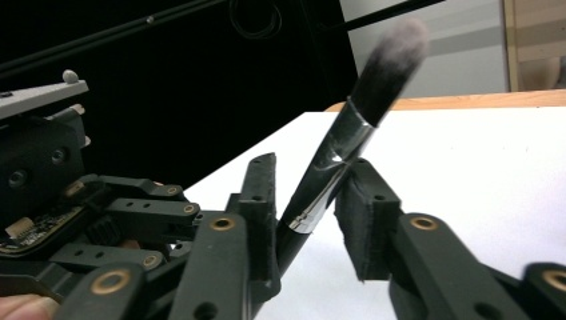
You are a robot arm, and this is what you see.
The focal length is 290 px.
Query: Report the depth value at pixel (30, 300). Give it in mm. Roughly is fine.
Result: 103 millimeters
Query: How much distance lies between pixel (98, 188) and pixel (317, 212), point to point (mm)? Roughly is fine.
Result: 115 millimeters
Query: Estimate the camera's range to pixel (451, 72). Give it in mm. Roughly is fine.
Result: 1358 millimeters
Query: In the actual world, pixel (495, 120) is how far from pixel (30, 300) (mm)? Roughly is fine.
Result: 415 millimeters
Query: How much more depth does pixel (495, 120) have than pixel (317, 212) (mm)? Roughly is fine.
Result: 234 millimeters
